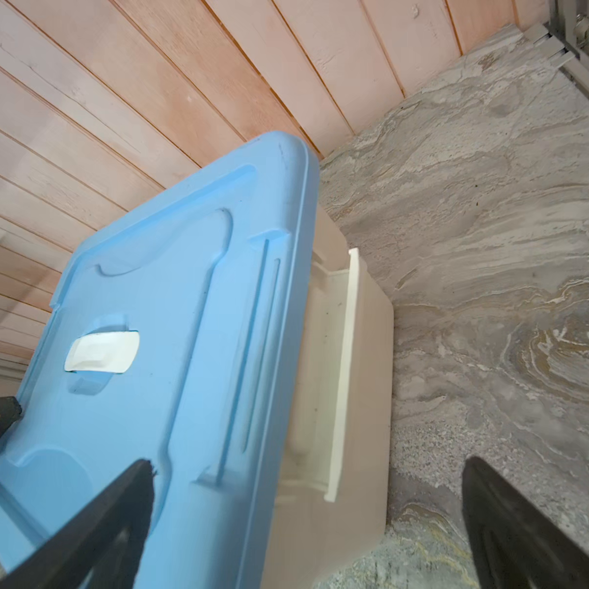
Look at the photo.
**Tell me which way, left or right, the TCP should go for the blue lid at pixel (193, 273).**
Left.

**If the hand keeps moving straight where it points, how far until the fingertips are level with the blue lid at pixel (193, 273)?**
4.3 inches.

